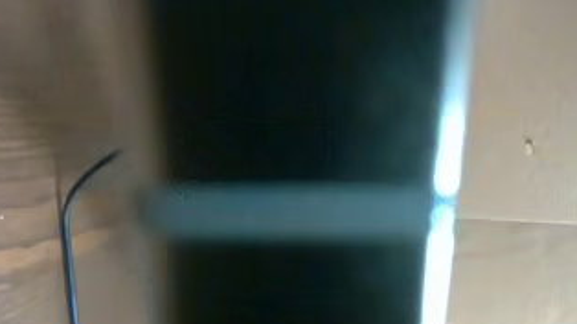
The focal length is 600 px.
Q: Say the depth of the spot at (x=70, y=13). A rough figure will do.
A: I'd say 409 mm.
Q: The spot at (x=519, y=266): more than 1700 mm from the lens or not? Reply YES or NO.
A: NO
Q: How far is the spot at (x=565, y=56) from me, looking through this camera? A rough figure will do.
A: Looks like 824 mm.
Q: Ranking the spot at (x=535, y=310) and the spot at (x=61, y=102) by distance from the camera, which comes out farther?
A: the spot at (x=535, y=310)
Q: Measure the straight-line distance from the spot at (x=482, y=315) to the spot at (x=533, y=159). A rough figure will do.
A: 247 mm or so.
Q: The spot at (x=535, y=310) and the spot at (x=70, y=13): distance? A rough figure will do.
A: Roughly 760 mm in a straight line.
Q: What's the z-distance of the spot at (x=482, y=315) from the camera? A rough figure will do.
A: It's 896 mm away.
